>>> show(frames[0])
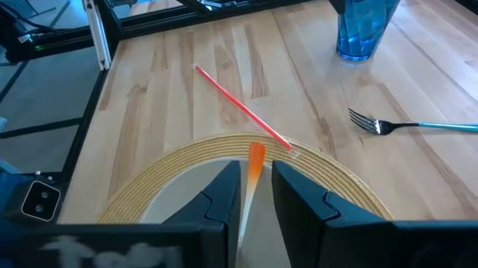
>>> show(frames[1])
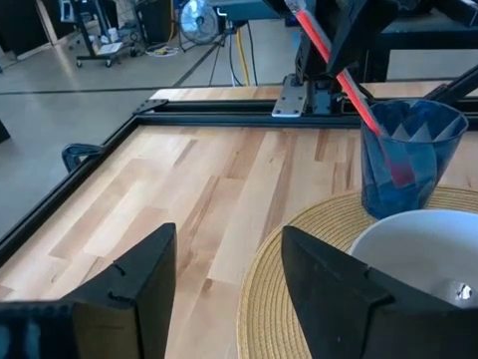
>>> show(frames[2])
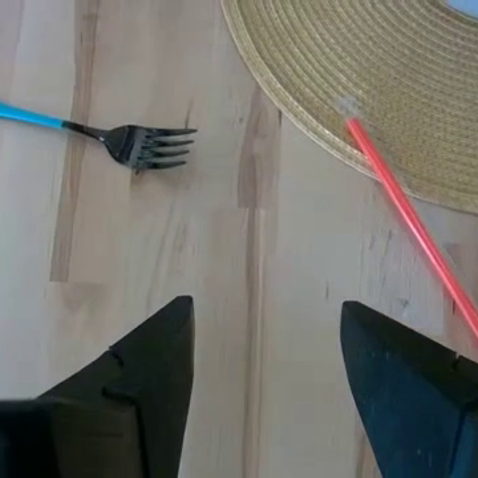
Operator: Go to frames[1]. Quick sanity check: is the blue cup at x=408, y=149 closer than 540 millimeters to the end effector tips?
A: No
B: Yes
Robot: B
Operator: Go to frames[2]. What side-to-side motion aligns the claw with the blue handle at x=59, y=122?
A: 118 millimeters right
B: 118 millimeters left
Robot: B
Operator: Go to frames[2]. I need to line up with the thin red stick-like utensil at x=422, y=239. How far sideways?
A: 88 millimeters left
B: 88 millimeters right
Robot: B
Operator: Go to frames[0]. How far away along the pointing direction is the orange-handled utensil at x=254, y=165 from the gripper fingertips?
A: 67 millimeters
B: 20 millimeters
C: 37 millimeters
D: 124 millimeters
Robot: D
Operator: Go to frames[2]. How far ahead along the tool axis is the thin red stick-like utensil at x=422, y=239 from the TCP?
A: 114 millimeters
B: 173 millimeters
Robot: A
